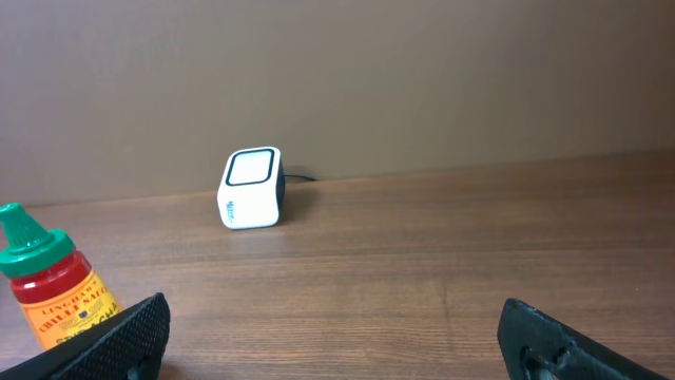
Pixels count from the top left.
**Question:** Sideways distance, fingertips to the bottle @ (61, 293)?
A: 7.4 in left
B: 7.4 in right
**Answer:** A: 7.4 in left

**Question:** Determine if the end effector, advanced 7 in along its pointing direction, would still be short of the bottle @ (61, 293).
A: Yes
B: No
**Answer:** B: No

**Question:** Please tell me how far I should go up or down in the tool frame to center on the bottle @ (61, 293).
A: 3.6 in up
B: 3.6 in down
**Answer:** B: 3.6 in down

